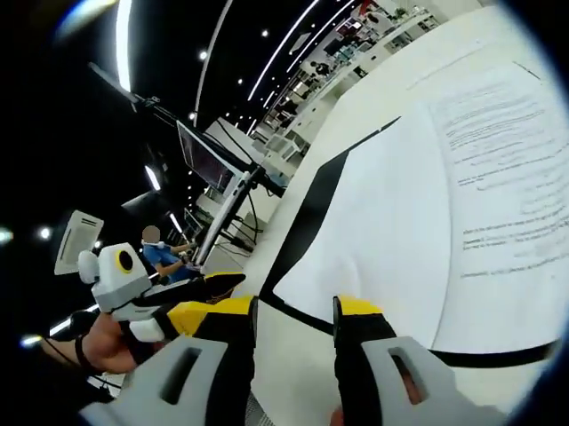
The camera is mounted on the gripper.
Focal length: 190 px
Operator: Compare the blank page near 382,231 with the spot at 363,145: which one is closer to the camera?
Robot: The blank page near 382,231.
Operator: What's the additional depth of the spot at 196,200 compared with the spot at 193,282?
Robot: Approximately 520.0 centimeters.
Operator: Figure out whether the spot at 215,267 or the spot at 243,114 is nearer the camera.
Robot: The spot at 215,267.
Operator: How far from the camera would you say the spot at 223,74 is?
Robot: Approximately 309.0 centimeters.
Operator: I'd like the distance from the camera to the spot at 359,334.
Robot: Approximately 6.6 centimeters.
